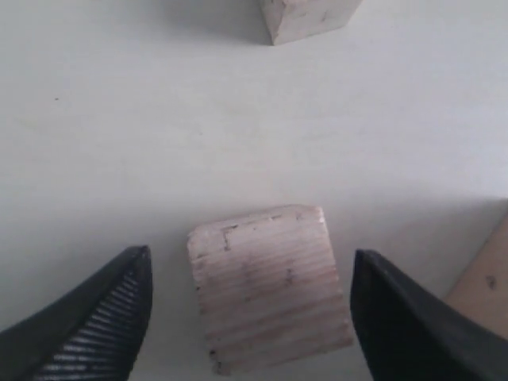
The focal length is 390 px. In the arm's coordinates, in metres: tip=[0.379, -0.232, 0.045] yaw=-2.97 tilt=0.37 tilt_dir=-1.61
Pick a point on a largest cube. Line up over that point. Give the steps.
Largest cube: pixel (309, 16)
Spot straight below the gripper: (253, 263)
Error right in the image ≈ 0.026 m
Error up in the image ≈ 0.100 m
Image right, in the arm's axes = (cos(yaw), sin(yaw)) = (cos(-2.97), sin(-2.97)) = (-0.985, -0.171)
Image up, in the arm's axes = (-sin(yaw), cos(yaw)) = (0.171, -0.985)
Move = error right × image right + error up × image up = 0.026 × (-0.985, -0.171) + 0.100 × (0.171, -0.985) = (-0.009, -0.103) m
Goal = tip + move = (0.379, -0.232) + (-0.009, -0.103) = (0.370, -0.335) m
Distance to move = √((-0.009)² + (-0.103)²) = 0.103 m
Lined up before moving (within 0.02 m)? 0.103 ≥ 0.02, so no
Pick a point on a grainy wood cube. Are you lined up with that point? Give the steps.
Grainy wood cube: pixel (271, 286)
Spot straight below the gripper: (253, 263)
Error right in the image ≈ 0.006 m
Error up in the image ≈ -0.007 m
Image right, in the arm's axes = (cos(yaw), sin(yaw)) = (cos(-2.97), sin(-2.97)) = (-0.985, -0.171)
Image up, in the arm's axes = (-sin(yaw), cos(yaw)) = (0.171, -0.985)
Move = error right × image right + error up × image up = 0.006 × (-0.985, -0.171) + (-0.007) × (0.171, -0.985) = (-0.007, 0.006) m
Goal = tip + move = (0.379, -0.232) + (-0.007, 0.006) = (0.372, -0.226) m
Distance to move = √((-0.007)² + 0.006²) = 0.009 m
Lined up (within 0.02 m)? 0.009 < 0.02, so yes
